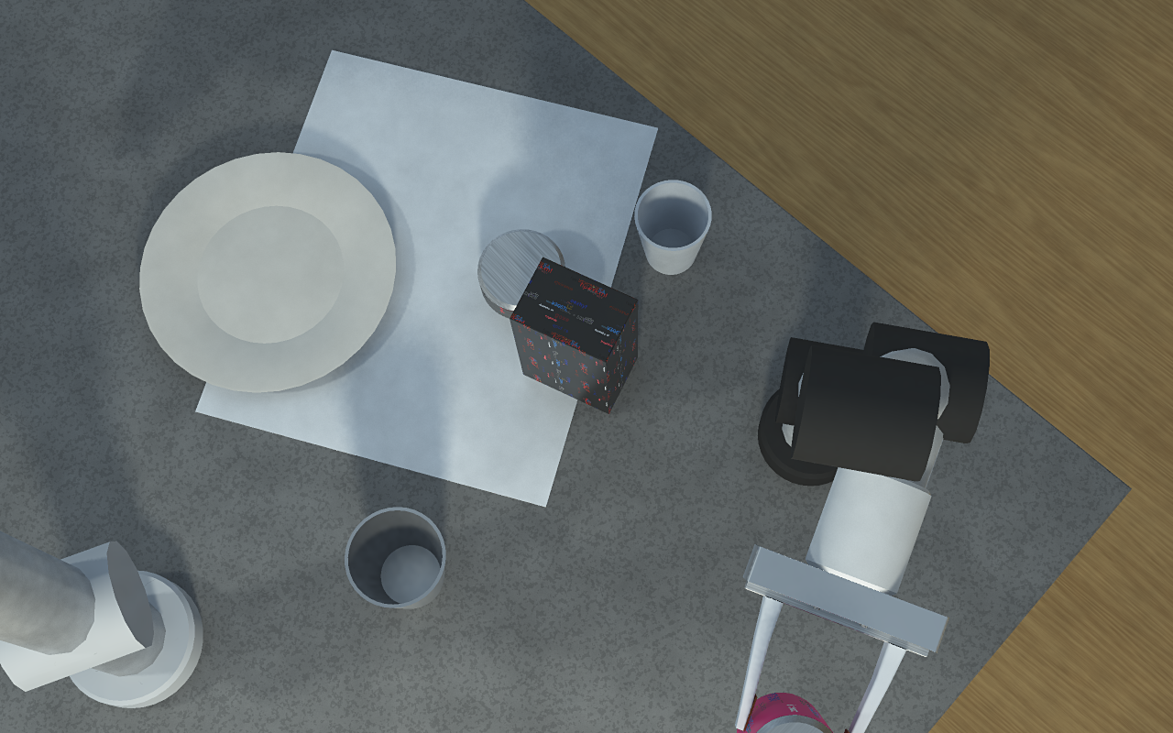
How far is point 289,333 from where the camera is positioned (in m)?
1.412

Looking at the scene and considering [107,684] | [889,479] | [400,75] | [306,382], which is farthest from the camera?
[400,75]

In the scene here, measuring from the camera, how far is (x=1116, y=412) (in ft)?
7.633

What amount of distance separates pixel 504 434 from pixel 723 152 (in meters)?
1.235

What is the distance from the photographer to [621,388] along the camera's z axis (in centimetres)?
138.6

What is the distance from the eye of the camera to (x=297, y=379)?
1.385 m

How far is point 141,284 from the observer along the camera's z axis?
1.420 m

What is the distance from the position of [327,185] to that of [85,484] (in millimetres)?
373

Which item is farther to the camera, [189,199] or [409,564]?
[189,199]

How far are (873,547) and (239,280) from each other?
73.2 cm

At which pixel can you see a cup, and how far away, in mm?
[672, 224], 1427 mm

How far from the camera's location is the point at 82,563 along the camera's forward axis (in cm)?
114.5

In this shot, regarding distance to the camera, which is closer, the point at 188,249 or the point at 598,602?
the point at 598,602

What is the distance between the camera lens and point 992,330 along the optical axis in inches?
93.55

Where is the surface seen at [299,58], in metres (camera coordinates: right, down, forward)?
(-0.300, -0.322, 1.512)

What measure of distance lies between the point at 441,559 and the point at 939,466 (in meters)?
0.472

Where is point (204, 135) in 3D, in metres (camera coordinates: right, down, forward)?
(-0.393, -0.238, 1.487)

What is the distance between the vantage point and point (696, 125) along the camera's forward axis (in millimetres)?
2509

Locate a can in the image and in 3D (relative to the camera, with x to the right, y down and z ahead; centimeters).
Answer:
(512, 267), at (-7.1, -9.6, 139.2)
